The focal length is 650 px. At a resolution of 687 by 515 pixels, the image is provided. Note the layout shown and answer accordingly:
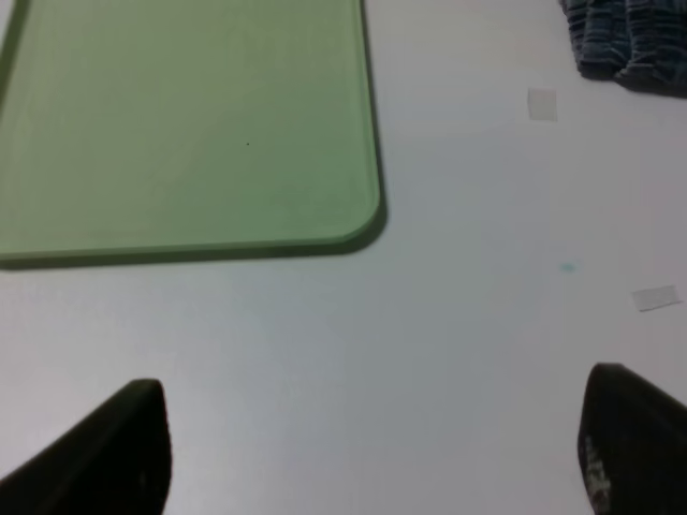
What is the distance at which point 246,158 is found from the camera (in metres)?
0.38

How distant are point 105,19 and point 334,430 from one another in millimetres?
316

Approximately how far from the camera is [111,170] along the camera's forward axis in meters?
0.38

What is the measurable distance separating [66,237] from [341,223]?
148 mm

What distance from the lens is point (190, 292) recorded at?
0.34m

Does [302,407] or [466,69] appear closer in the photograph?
[302,407]

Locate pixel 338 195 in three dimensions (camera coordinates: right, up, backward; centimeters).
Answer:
(-0.2, 3.4, -36.7)

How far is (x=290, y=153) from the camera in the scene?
0.38 meters

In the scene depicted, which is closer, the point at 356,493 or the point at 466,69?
the point at 356,493

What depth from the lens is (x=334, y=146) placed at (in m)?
0.39

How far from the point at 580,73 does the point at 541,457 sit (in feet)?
0.82

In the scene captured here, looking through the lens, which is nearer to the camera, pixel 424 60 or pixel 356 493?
pixel 356 493

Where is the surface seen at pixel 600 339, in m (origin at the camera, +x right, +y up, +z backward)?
(0.127, -0.041, -0.325)

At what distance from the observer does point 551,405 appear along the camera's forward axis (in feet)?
1.01

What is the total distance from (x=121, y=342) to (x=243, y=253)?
7.5 centimetres

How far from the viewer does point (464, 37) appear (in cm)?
43.8

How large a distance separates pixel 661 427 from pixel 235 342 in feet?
0.83

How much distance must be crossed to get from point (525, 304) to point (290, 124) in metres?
0.17

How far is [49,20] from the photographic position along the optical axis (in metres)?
0.44

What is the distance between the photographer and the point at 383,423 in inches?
11.93

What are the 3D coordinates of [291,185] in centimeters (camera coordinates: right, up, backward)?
(-2.9, 4.1, -37.1)
